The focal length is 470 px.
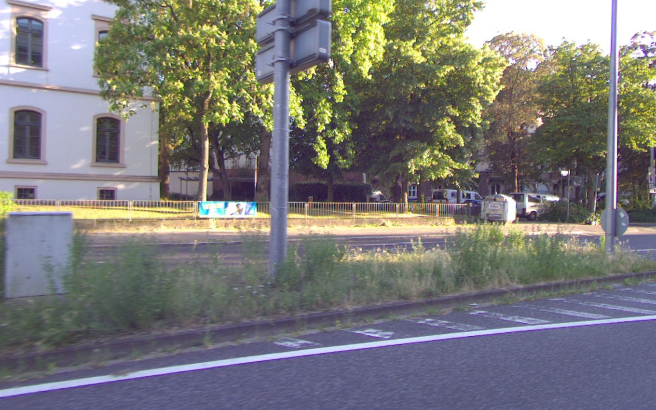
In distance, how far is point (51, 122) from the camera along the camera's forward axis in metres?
21.8

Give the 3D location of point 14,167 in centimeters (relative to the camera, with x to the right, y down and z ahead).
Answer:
(-1430, -163, 2112)

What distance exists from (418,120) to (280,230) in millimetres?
20472

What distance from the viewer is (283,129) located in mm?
6459

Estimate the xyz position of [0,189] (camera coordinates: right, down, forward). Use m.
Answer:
(-12.83, -0.57, 18.14)

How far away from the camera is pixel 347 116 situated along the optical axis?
26884 mm

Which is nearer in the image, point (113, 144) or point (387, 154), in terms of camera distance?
point (387, 154)

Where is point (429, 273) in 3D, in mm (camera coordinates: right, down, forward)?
(1448, 930, 6876)

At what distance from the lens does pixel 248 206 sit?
813 inches

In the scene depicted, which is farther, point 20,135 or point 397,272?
point 20,135

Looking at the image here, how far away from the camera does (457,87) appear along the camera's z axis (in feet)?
84.6

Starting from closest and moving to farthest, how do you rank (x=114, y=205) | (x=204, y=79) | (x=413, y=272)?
1. (x=413, y=272)
2. (x=204, y=79)
3. (x=114, y=205)

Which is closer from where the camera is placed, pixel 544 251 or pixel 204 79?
pixel 544 251

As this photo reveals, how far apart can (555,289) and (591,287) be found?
0.69 m

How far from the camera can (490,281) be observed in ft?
22.7

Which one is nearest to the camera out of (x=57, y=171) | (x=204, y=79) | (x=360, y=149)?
(x=204, y=79)

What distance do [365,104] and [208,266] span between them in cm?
2019

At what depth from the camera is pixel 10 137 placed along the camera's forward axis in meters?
21.1

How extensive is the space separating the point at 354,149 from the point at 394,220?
5319 millimetres

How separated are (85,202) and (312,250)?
18220mm

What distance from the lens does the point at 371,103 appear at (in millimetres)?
26438

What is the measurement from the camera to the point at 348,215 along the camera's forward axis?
75.0 ft

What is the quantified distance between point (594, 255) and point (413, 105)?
17999mm
